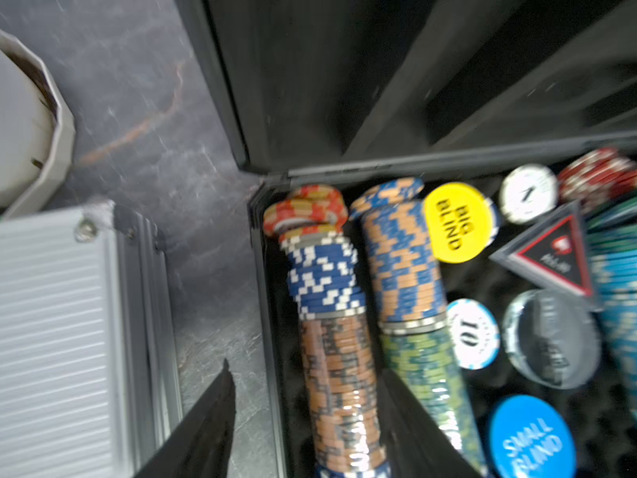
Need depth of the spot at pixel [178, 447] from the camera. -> Approx. 6.1 cm
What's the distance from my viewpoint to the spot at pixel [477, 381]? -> Approx. 16.8 cm
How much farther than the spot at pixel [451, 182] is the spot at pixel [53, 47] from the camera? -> Approx. 2.9 cm
